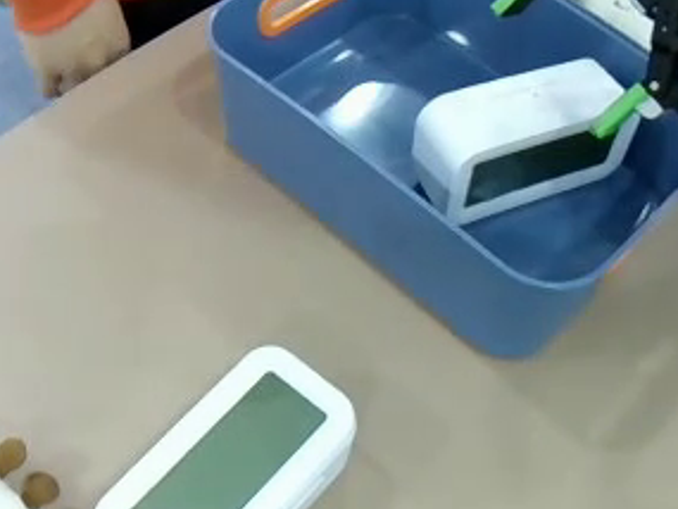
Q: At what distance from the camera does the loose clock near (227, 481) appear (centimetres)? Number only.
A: 39.9
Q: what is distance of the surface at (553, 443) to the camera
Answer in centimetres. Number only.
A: 47.0
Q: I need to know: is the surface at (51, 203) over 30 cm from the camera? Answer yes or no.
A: Yes
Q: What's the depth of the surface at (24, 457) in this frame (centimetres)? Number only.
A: 42.4
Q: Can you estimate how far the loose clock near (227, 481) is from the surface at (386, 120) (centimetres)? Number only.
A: 28.6
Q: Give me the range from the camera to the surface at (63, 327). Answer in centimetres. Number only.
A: 49.3
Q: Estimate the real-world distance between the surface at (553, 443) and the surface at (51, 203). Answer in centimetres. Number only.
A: 34.8
